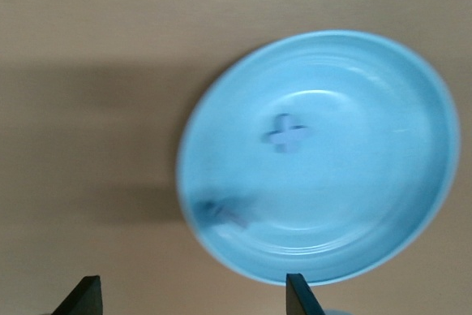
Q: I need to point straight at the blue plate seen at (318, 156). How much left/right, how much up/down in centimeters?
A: right: 9.1 cm; up: 5.8 cm
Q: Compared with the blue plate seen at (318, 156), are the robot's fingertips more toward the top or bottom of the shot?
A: bottom
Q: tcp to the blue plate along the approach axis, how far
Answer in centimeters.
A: 8.3 cm
